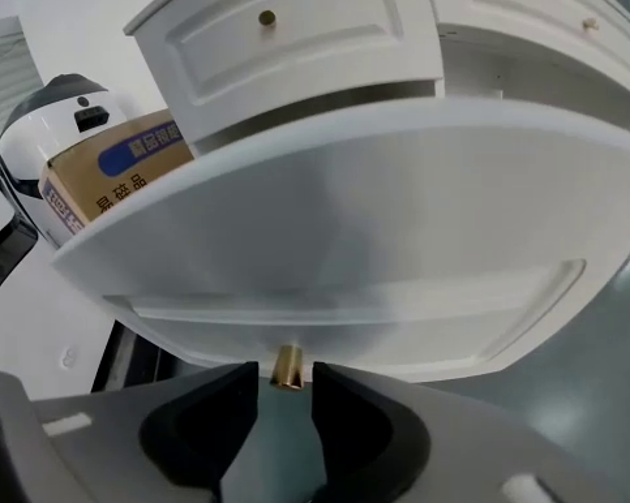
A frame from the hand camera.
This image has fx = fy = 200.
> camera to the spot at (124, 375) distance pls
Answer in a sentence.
It's roughly 32.2 centimetres from the lens.
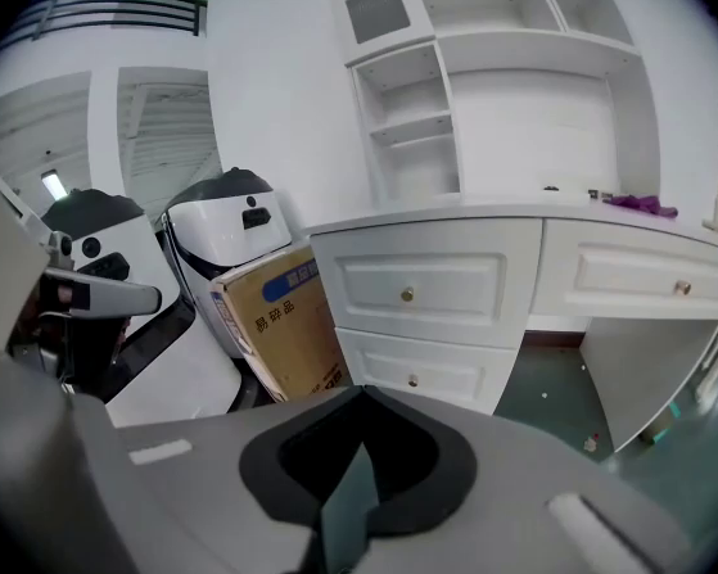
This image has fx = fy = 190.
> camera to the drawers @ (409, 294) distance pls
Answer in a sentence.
It's roughly 31.6 centimetres from the lens.
